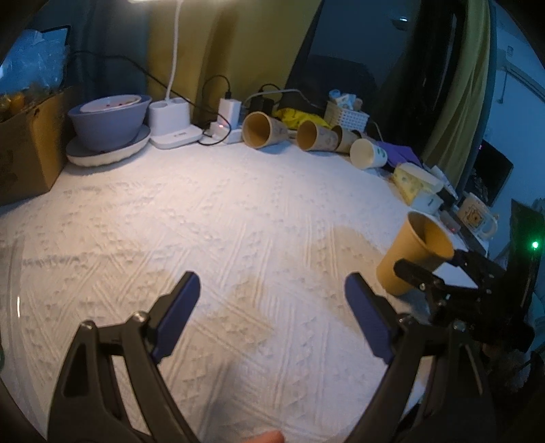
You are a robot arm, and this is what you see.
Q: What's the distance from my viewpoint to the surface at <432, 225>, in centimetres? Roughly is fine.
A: 19 cm
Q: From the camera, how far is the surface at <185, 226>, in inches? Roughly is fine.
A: 8 in
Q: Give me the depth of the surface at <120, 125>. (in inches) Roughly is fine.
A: 9 in
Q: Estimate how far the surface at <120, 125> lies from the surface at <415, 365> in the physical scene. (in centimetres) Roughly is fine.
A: 40 cm
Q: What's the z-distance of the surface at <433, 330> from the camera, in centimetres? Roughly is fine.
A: 6 cm
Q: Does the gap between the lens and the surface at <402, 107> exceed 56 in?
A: no
